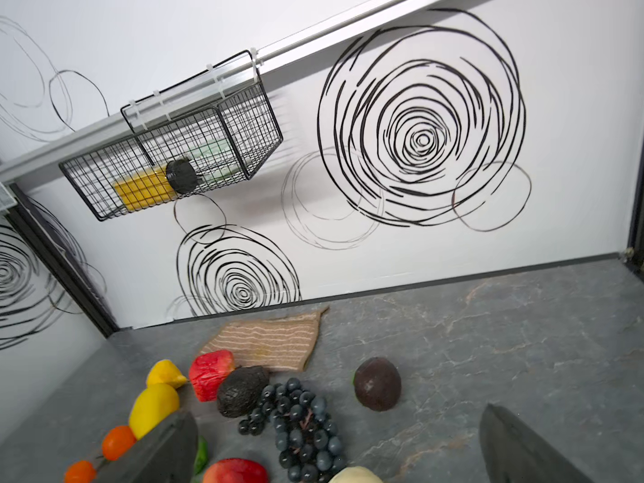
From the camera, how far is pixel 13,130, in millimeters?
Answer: 669 millimeters.
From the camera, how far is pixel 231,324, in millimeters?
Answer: 658 millimeters.
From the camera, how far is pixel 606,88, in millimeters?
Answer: 402 millimeters.
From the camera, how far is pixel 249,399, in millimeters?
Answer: 442 millimeters.
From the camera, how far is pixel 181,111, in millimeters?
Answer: 520 millimeters.
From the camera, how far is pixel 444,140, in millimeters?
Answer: 485 millimeters.
